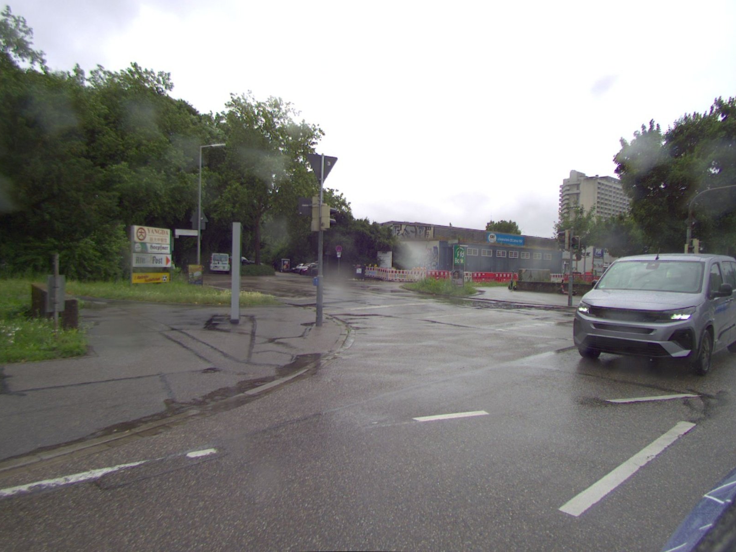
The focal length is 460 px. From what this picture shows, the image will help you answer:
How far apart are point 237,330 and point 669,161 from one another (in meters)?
28.7

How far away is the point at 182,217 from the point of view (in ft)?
122

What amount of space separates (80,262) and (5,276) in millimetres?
3201

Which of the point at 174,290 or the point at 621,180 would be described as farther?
the point at 621,180

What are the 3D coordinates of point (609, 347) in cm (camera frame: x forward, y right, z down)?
(742, 383, 109)

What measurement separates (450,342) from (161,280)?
1505 centimetres

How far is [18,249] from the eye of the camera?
21.3m

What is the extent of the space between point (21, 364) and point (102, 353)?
1.10 meters

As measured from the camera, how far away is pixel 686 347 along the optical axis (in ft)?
21.9

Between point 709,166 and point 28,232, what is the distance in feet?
129

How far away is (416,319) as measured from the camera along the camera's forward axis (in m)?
13.5

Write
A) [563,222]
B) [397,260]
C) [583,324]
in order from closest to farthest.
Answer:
1. [583,324]
2. [563,222]
3. [397,260]

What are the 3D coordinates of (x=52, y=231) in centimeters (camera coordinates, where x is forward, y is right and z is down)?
(2195, -1559, -212)

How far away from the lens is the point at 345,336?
396 inches

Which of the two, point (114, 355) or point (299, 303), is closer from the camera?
point (114, 355)

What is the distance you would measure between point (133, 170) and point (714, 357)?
38.3 m

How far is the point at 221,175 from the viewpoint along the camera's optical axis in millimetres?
43146

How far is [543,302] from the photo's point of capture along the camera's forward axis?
835 inches

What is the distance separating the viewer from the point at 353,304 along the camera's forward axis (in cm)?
1775

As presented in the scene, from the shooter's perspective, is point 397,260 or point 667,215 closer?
point 667,215

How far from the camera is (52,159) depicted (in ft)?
72.8

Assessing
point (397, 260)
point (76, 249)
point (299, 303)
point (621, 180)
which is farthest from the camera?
point (397, 260)

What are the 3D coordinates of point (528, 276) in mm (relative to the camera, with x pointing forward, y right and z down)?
(32702, 11340, 54)
